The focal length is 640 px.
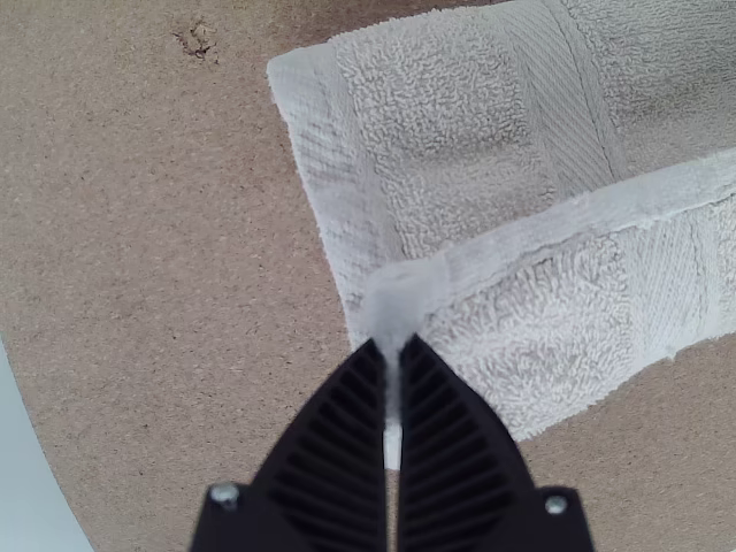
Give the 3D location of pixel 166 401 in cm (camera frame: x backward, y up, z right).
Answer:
(-21.9, -4.3, -8.6)

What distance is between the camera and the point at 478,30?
176 mm

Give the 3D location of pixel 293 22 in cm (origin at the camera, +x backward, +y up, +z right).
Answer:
(-19.0, 8.7, -3.4)

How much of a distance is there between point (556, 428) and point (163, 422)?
14.6 centimetres

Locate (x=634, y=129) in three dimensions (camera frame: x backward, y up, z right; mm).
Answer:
(-190, 52, 78)

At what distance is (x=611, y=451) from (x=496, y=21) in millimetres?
159

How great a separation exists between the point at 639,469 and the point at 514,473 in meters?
0.160

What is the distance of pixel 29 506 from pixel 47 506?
14 mm

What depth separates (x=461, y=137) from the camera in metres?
0.166

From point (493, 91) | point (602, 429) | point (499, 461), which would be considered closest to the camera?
point (499, 461)

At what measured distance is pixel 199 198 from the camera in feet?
0.666

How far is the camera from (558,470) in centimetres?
22.3

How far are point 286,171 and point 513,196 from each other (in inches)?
2.98

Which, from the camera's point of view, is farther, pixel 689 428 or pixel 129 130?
pixel 689 428

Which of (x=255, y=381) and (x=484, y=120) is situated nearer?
(x=484, y=120)

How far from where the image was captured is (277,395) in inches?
8.58

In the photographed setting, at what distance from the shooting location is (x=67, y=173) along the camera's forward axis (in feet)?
0.661

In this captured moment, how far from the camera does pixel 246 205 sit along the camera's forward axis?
20.3 cm

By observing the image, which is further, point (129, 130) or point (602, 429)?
point (602, 429)

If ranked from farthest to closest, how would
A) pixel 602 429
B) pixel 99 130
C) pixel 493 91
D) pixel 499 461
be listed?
1. pixel 602 429
2. pixel 99 130
3. pixel 493 91
4. pixel 499 461

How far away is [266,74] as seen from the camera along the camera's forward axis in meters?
0.193

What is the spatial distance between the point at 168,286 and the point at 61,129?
0.075 meters

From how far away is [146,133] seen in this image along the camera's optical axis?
0.198m
